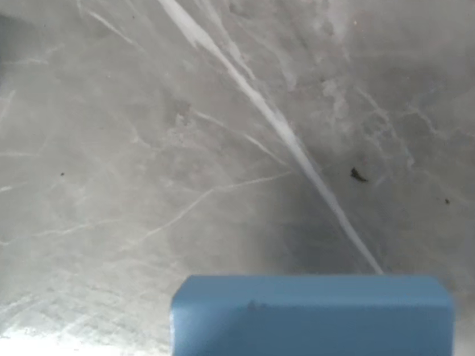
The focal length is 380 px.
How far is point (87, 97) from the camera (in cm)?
12.2
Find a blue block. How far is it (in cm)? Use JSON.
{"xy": [296, 354], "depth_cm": 7.9}
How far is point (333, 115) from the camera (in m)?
0.125
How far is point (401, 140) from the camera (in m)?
0.126
